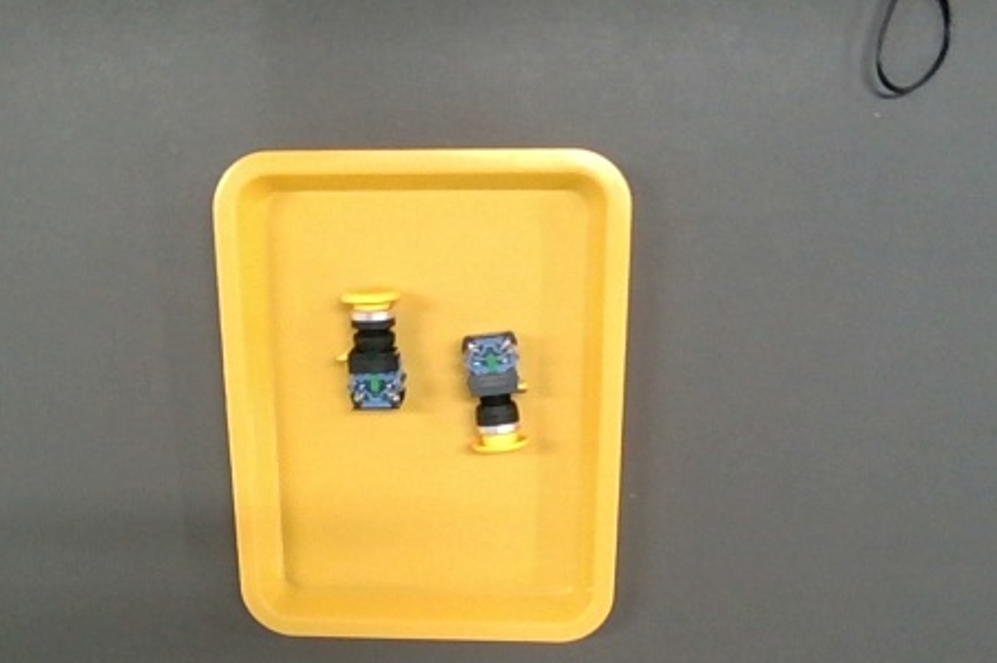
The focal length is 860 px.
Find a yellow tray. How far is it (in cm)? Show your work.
Pixel: (379, 529)
Opposite edges: (422, 151), (422, 637)
Size in pixels = 637 - 151 = 486 px
Real size: about 33.4 cm
Distance from the camera = focal length * real size / size in pixels = 860 * 33.4 / 486 = 59.1 cm
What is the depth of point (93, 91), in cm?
56.4
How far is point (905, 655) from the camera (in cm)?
62.6
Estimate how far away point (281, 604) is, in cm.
63.1
